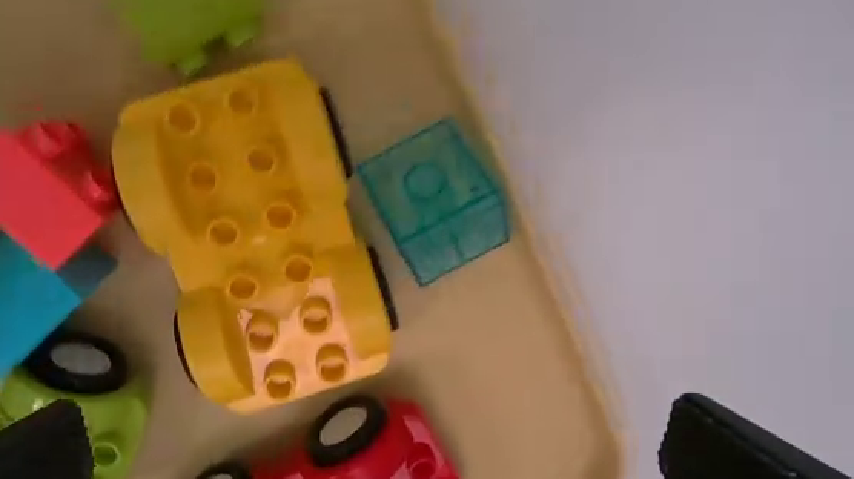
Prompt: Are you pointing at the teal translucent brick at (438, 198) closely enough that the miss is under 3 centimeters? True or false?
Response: true

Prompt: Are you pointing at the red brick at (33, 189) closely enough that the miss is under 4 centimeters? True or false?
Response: false

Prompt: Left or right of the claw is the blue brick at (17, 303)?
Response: left

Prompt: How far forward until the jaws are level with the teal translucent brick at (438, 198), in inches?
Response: 3.8 inches

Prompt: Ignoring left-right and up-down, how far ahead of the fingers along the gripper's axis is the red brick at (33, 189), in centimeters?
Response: 6.5 centimeters

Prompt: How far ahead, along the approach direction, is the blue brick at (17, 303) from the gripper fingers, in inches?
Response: 2.2 inches

